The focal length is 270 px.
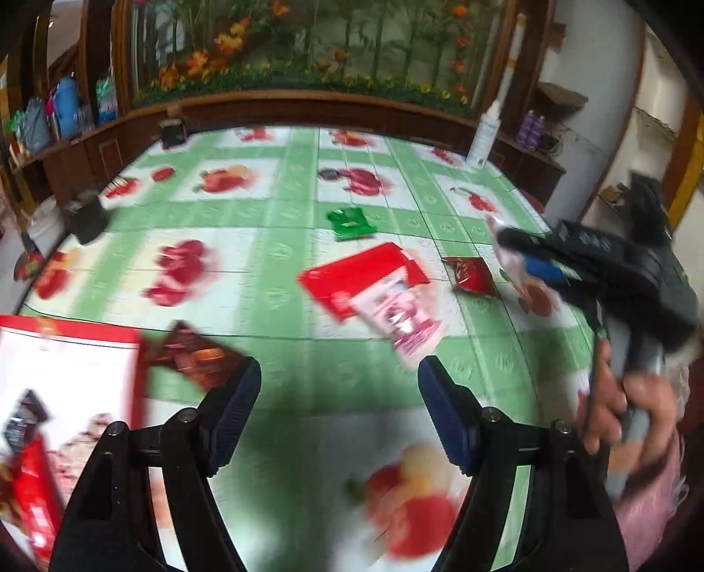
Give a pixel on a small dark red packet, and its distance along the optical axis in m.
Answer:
[471, 275], 0.236 m

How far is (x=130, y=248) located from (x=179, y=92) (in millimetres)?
1119

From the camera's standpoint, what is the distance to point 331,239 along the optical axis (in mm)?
280

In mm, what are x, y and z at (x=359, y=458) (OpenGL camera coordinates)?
(14, -109, -150)

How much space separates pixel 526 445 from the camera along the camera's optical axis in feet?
0.194

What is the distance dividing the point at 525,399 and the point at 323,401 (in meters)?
0.176

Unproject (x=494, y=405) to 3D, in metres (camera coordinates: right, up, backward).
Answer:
(0.126, -0.095, -0.179)

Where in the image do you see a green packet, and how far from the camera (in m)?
(350, 222), 0.281 m

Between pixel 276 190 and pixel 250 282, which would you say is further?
pixel 276 190

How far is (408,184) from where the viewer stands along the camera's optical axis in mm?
391

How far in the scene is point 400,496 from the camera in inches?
5.22

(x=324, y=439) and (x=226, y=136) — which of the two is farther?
(x=226, y=136)

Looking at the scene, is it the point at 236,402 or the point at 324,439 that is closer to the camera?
the point at 236,402

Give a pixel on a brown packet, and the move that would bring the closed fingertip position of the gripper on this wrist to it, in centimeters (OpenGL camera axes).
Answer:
(194, 356), offset (-10.0, -1.2, -3.5)

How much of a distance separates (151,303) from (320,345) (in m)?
0.157

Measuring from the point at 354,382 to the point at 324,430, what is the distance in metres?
0.042

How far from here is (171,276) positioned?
0.223 metres

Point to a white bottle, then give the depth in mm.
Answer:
(482, 138), 458 mm

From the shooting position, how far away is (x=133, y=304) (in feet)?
0.647

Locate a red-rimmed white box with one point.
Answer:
[66, 374]

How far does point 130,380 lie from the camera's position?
0.133m

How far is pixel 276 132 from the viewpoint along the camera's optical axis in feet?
1.592
